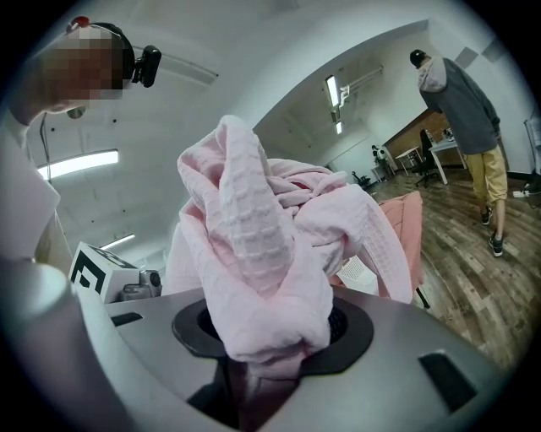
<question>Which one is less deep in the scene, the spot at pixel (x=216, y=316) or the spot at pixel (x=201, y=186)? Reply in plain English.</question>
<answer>Closer: the spot at pixel (x=216, y=316)</answer>
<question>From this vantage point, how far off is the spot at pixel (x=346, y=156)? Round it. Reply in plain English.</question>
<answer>Around 5.2 meters.</answer>
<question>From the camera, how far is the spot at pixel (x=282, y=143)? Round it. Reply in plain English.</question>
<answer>Looks like 4.4 meters.</answer>
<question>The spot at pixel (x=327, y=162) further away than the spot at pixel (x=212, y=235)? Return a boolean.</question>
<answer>true</answer>
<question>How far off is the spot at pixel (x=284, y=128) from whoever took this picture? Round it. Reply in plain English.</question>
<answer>I'd say 3.6 meters.</answer>
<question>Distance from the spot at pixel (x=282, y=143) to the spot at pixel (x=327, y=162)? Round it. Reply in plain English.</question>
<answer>It's about 2.7 meters.</answer>
